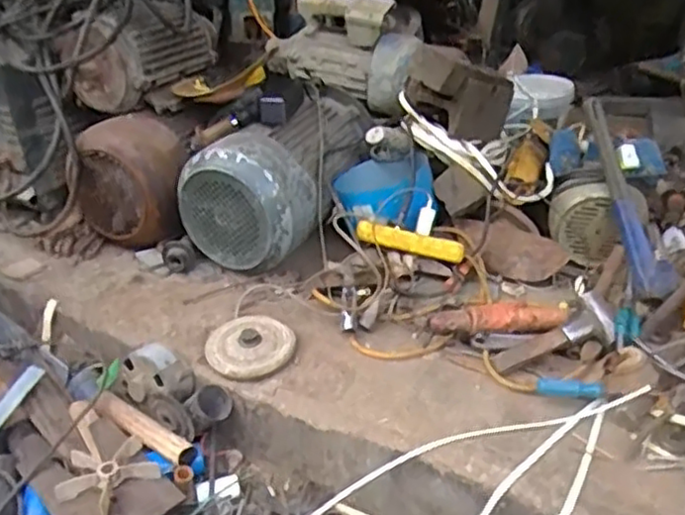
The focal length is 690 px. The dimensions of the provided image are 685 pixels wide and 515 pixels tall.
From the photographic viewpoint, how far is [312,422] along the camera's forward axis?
1.043m

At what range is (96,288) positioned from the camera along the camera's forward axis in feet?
4.692

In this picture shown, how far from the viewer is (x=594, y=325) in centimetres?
107.8

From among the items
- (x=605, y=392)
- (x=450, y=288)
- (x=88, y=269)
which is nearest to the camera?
(x=605, y=392)

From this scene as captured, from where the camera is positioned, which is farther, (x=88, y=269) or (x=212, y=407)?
(x=88, y=269)

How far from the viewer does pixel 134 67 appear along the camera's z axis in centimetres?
139.0

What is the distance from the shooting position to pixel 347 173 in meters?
1.489

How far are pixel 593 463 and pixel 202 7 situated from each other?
1399 millimetres

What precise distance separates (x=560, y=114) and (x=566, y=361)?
0.985 metres

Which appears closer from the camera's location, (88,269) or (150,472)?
(150,472)

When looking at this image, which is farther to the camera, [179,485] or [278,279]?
[278,279]

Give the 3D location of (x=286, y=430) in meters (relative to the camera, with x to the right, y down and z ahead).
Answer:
(-0.088, 0.271, 1.086)

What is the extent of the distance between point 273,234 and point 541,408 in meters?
0.564

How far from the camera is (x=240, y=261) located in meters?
1.347

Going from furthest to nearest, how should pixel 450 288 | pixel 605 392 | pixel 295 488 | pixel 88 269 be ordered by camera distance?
pixel 88 269
pixel 450 288
pixel 295 488
pixel 605 392

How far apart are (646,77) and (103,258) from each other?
1.844 meters

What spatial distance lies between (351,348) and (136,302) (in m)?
0.450

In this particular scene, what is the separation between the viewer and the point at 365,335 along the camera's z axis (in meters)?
1.185

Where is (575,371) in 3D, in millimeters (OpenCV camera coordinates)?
(356, 175, 1058)

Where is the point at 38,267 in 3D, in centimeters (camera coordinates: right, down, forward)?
(-66.2, 2.3, 150.4)

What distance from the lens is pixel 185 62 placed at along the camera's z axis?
1.506 meters

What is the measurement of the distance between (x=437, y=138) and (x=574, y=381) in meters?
0.573

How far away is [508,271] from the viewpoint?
1.330 meters
